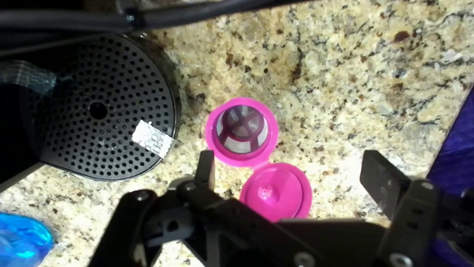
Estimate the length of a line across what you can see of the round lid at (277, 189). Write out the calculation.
Real span ≈ 4.7 cm
Endpoints: (253, 173), (309, 212)
Apparent span = √((309 - 253)² + (212 - 173)²) = 68 px
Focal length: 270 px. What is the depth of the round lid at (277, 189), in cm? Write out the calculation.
Distance = focal length × real span / apparent span = 270 × 4.7 / 68 = 18.7 cm
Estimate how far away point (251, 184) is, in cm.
19.1
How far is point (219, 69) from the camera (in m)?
0.23
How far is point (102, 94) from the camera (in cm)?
20.1
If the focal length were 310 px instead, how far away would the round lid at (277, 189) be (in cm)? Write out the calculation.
Distance = focal length × real span / apparent span = 310 × 4.7 / 68 = 21.4 cm
